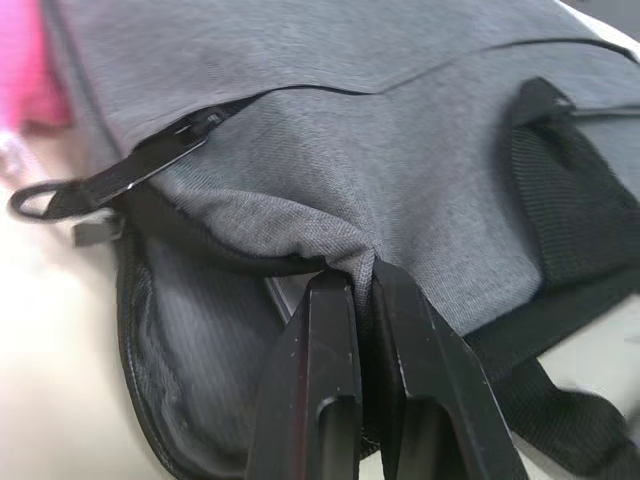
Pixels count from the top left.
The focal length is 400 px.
<question>Checking: how far is pixel (354, 57) from my camera right now, in cm? No need to be exact.</question>
<answer>14</answer>
<question>Checking: how far is pixel (289, 353) from my camera right now, in cm? No need to be exact.</question>
<answer>6</answer>
<question>Checking: how far is pixel (274, 67) from my camera right now, in cm? No need to be exact.</question>
<answer>12</answer>
<question>Checking: how far is pixel (137, 131) from my camera right now, in cm? No need to be exact.</question>
<answer>11</answer>
<question>Checking: how far is pixel (349, 96) from my camera right now, in cm? No need to be exact.</question>
<answer>13</answer>
